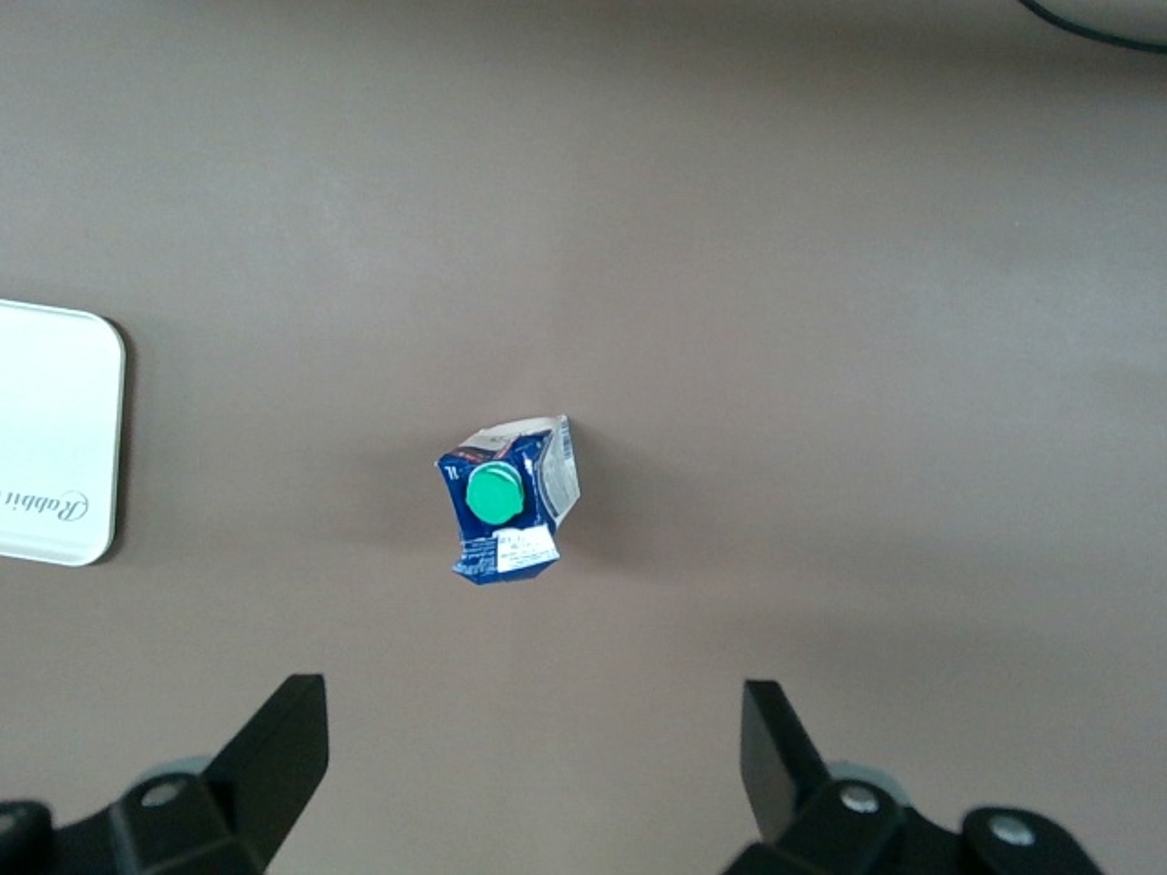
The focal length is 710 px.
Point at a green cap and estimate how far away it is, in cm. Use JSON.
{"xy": [496, 483], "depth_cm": 40.9}
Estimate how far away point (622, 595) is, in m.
0.597
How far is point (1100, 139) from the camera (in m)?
0.537
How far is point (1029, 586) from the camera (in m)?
0.581
